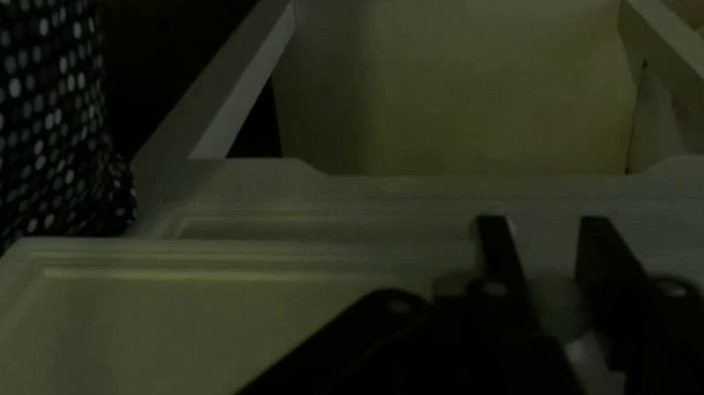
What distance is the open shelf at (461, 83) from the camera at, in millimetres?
637
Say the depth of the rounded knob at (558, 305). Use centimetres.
15.4
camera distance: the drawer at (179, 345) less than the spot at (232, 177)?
yes
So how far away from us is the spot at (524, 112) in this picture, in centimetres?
64.1
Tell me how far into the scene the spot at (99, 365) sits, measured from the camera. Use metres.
0.172
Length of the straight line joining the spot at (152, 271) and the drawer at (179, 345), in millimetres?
35
